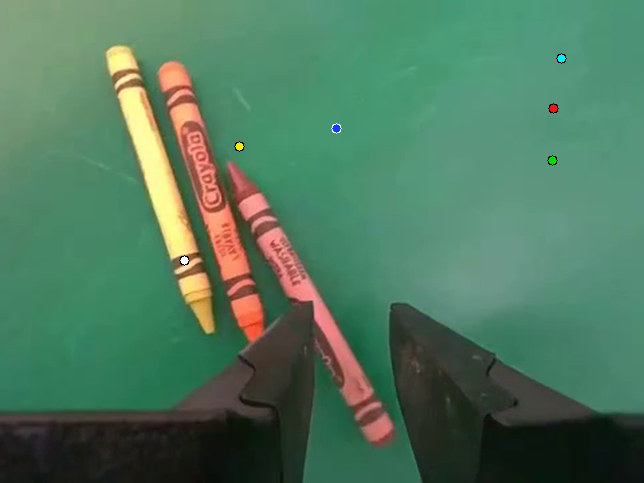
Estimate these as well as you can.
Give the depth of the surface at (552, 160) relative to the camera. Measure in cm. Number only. 13.4
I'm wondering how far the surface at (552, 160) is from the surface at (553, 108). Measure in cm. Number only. 1.7
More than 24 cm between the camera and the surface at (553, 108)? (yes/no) No.
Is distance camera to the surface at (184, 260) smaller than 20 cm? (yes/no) Yes.
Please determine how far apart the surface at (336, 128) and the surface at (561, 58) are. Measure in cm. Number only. 7.4
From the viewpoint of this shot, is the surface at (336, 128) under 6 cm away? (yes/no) No.
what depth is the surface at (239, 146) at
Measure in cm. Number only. 13.6
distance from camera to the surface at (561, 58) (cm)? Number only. 13.7
